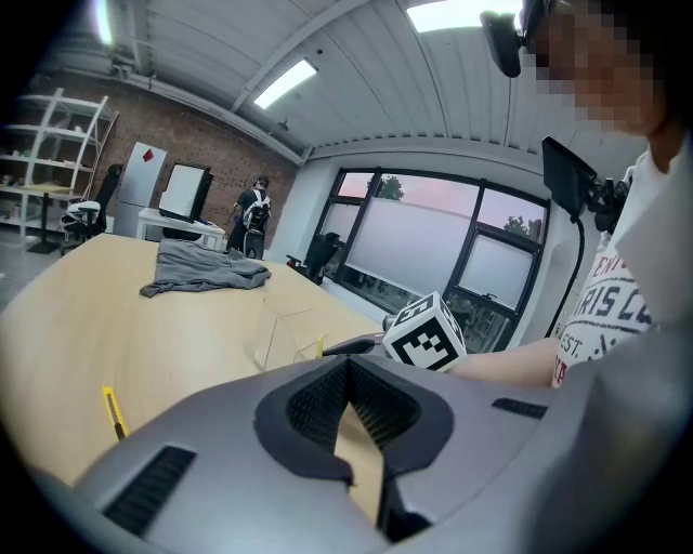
Point <399, 307> has a depth from the camera of 2.33 m.
In the real scene, point <448, 144> and point <310, 141> are separated by 2.70 m, point to point.
Point <219, 339> lies at roughly 0.26 m from the camera.
Checking point <309, 268> against point <247, 173>, the one with less depth is point <309, 268>.
Of point <310, 141> and point <448, 144>, the more distant from the viewpoint is point <310, 141>.
Seen from the camera, point <234, 176> lies at a depth of 2.60 m.
